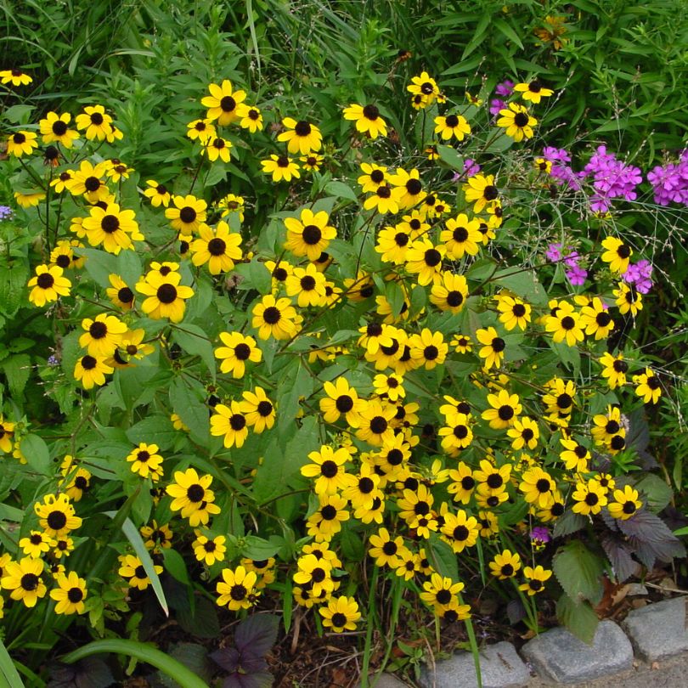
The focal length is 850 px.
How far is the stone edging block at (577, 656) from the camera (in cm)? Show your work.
Edges: (526, 660), (631, 644)
Actual size ≈ 30.6 cm
Apparent size = √((631 - 526)² + (660 - 644)²) = 106 px
Depth = focal length × actual size / apparent size = 850 × 30.6 / 106 = 245.4 cm
